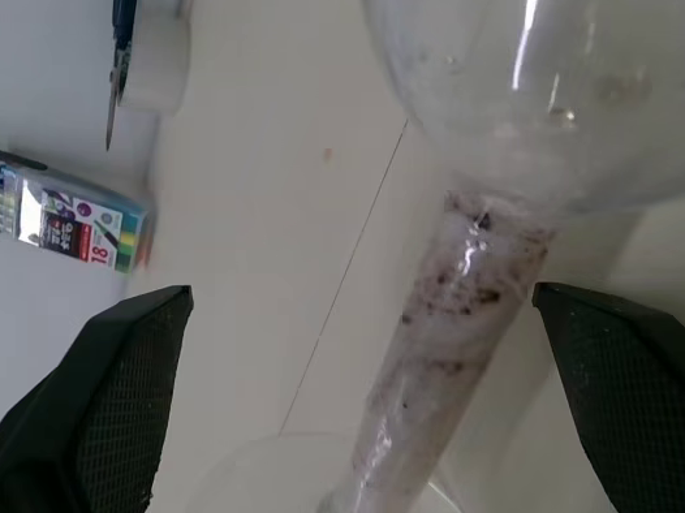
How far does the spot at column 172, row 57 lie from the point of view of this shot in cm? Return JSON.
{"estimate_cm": 41.8}
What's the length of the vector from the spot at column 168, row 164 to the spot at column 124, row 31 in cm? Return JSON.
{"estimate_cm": 12.1}
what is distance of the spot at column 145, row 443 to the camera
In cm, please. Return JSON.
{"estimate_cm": 7.3}
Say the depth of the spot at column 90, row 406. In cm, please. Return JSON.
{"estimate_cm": 5.9}
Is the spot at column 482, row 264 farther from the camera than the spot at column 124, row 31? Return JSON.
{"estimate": false}
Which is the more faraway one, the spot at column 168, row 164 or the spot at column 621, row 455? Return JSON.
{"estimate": "spot at column 168, row 164"}
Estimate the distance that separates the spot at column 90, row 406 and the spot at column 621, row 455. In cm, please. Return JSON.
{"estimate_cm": 7.4}
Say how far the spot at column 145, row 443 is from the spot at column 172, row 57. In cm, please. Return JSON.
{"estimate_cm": 41.2}
